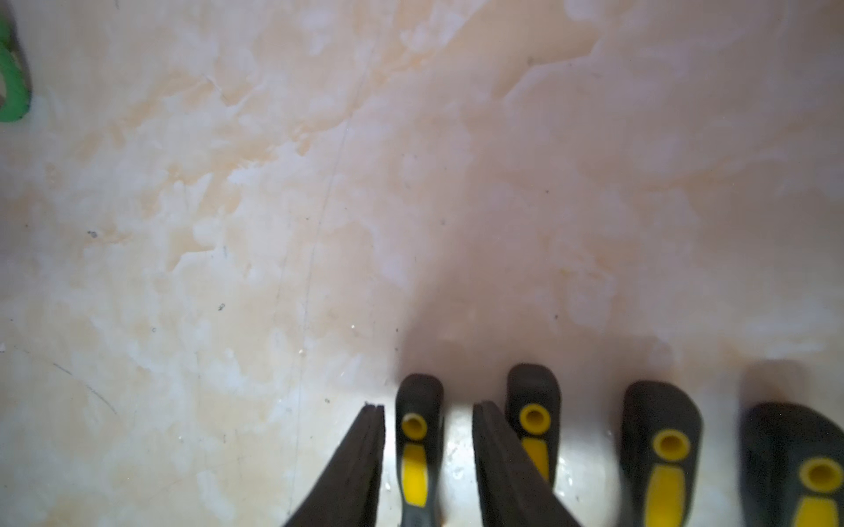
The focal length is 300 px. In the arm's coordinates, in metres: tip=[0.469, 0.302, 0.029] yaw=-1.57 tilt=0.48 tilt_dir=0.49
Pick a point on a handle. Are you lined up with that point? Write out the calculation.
Handle: at (660, 418)
Where the gripper would land: (425, 428)
Error right in the picture ≈ 0.064 m
Error up in the picture ≈ 0.014 m
Picture right, in the arm's axes = (cos(yaw), sin(yaw)) = (cos(-1.57), sin(-1.57)) = (0.001, -1.000)
Picture up, in the arm's axes = (-sin(yaw), cos(yaw)) = (1.000, 0.001)
Move = error right × picture right + error up × picture up = 0.064 × (0.001, -1.000) + 0.014 × (1.000, 0.001) = (0.014, -0.064) m
Goal = tip + move = (0.469, 0.302) + (0.014, -0.064) = (0.483, 0.238) m
Length of the move = √(0.014² + (-0.064)²) = 0.066 m
Lined up (within 0.02 m)? 0.066 ≥ 0.02, so no
